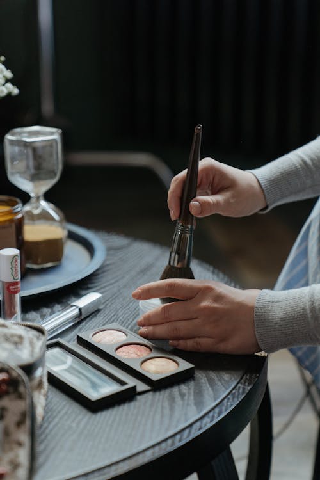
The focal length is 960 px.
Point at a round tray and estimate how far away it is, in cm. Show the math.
Location: (70, 265)
Edge pixels: (22, 296), (100, 239)
Apparent size = √((100 - 22)² + (296 - 239)²) = 97 px
True size ≈ 13.1 cm
Depth = focal length × true size / apparent size = 960 × 13.1 / 97 = 129.6 cm
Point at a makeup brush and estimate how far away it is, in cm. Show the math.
Location: (184, 221)
Edge pixels: (173, 300), (200, 125)
Apparent size = √((200 - 173)² + (300 - 125)²) = 177 px
True size ≈ 20.7 cm
Depth = focal length × true size / apparent size = 960 × 20.7 / 177 = 112.3 cm
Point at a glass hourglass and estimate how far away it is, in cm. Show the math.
Location: (36, 181)
Edge pixels: (30, 127), (47, 265)
Apparent size = √((47 - 30)² + (265 - 127)²) = 139 px
True size ≈ 18.7 cm
Depth = focal length × true size / apparent size = 960 × 18.7 / 139 = 129.2 cm
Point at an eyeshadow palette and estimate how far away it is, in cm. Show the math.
Location: (136, 355)
Edge pixels: (78, 333), (188, 377)
Apparent size = √((188 - 78)² + (377 - 333)²) = 118 px
True size ≈ 12.7 cm
Depth = focal length × true size / apparent size = 960 × 12.7 / 118 = 103.3 cm
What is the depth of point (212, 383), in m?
0.997
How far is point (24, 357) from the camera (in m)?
0.919
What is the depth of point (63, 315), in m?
1.114
